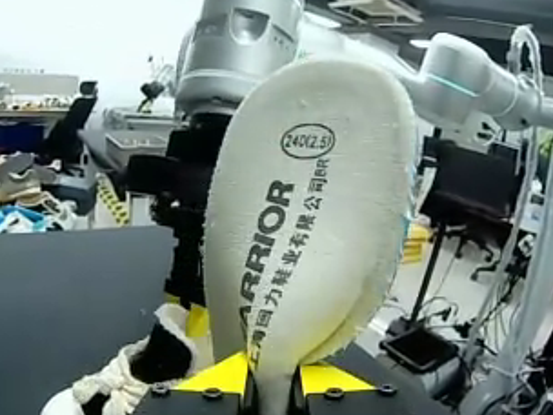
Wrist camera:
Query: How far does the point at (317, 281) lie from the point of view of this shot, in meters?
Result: 0.115 meters
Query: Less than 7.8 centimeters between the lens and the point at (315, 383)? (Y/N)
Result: N
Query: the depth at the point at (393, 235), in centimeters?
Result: 11.2 centimeters
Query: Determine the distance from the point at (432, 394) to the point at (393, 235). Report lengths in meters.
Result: 1.234 meters
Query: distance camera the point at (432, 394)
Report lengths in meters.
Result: 1.081 meters
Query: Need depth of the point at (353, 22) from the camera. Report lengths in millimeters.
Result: 5809 millimeters
